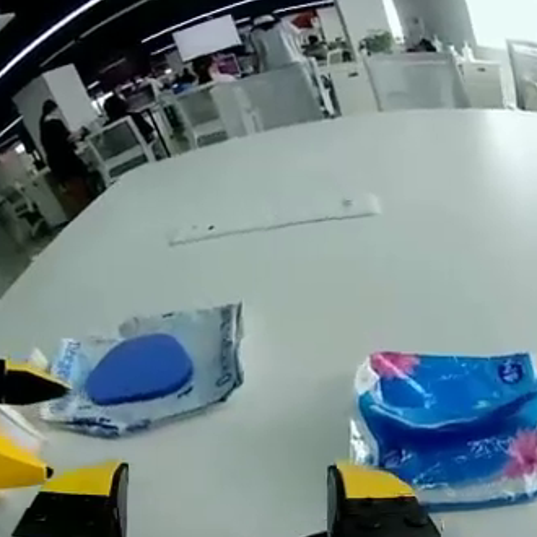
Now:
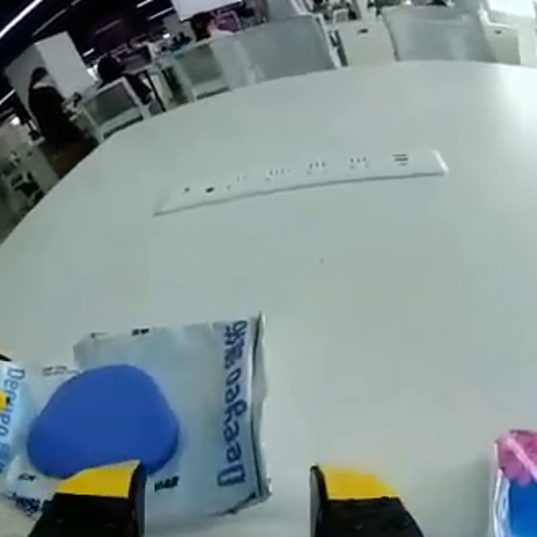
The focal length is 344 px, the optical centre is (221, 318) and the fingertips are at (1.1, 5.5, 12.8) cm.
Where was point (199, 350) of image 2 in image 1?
[205, 323]
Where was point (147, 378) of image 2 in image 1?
[174, 341]
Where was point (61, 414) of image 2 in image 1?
[110, 368]
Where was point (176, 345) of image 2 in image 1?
[192, 321]
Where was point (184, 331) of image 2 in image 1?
[197, 313]
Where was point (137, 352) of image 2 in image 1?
[167, 326]
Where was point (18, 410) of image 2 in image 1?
[76, 369]
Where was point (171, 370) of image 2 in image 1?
[189, 335]
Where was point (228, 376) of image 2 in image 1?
[223, 334]
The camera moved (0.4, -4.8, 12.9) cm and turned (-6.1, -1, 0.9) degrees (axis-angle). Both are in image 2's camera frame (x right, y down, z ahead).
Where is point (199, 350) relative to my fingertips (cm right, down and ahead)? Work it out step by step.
Same point in image 1: (205, 323)
Lens distortion: small
Without the rotation = (205, 323) rotated by (6.1, 1, -0.9) degrees = (211, 287)
Disparity in y = 287 − 350 = -63 px
Pixels from centre = 287 − 318 = -31 px
Depth = (focal length × move down − pixels from centre × move ahead) ÷ disparity = (344 × (-4.8) − (-31) × 12.9) ÷ (-63) = (-1651.2 − (-399.9)) ÷ (-63) = -1251.3 ÷ (-63) = 19.9 cm
Right of the camera = (x − centre x) × depth ÷ focal length = (199 − 221) × 19.9 ÷ 344 = -1.3 cm
Down from the camera = (y − centre y) × depth ÷ focal length = (350 − 318) × 19.9 ÷ 344 = 1.9 cm
Offset = (right, down, depth) − fingertips = (-1.3, 1.9, 19.9) − (1.1, 5.5, 12.8) = (-2.4, -3.6, 7.1) cm
Between the fingers? no
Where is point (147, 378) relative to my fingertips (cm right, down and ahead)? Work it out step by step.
Same point in image 1: (174, 341)
Lens distortion: small
Without the rotation = (174, 341) rotated by (6.1, 1, -0.9) degrees = (180, 305)
Disparity in y = 305 − 378 = -73 px
Pixels from centre = 305 − 318 = -13 px
Depth = (focal length × move down − pixels from centre × move ahead) ÷ disparity = (344 × (-4.8) − (-13) × 12.9) ÷ (-73) = (-1651.2 − (-167.7)) ÷ (-73) = -1483.5 ÷ (-73) = 20.3 cm
Right of the camera = (x − centre x) × depth ÷ focal length = (147 − 221) × 20.3 ÷ 344 = -4.4 cm
Down from the camera = (y − centre y) × depth ÷ focal length = (378 − 318) × 20.3 ÷ 344 = 3.5 cm
Offset = (right, down, depth) − fingertips = (-4.4, 3.5, 20.3) − (1.1, 5.5, 12.8) = (-5.5, -2.0, 7.5) cm
Between the fingers? no
